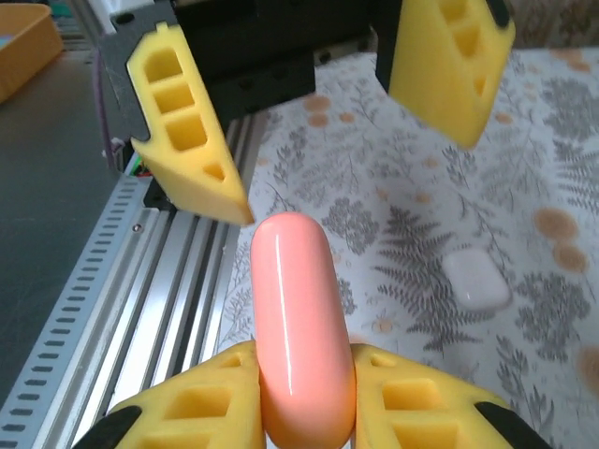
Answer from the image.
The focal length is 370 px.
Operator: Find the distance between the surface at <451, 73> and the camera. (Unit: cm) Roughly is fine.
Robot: It's about 12 centimetres away.
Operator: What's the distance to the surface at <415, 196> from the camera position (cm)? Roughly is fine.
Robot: The surface at <415, 196> sits about 40 centimetres away.
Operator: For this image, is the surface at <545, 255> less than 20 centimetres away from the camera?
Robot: no
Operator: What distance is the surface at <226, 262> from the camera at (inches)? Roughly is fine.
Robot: About 14 inches.
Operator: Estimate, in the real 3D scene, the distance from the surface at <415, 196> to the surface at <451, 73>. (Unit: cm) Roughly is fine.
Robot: Close to 29 centimetres.
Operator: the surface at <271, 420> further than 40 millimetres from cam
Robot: yes
